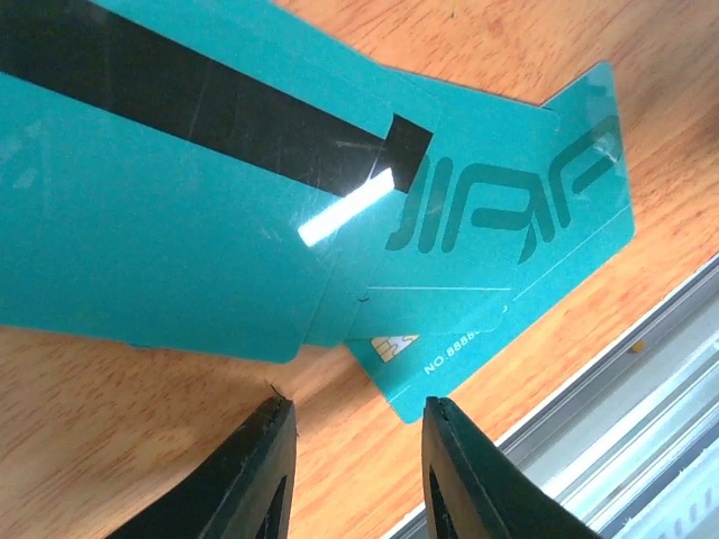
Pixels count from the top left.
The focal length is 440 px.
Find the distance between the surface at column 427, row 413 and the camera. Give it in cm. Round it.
9 centimeters
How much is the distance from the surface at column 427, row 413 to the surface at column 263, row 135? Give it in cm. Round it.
6 centimeters
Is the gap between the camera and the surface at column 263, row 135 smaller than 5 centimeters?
no
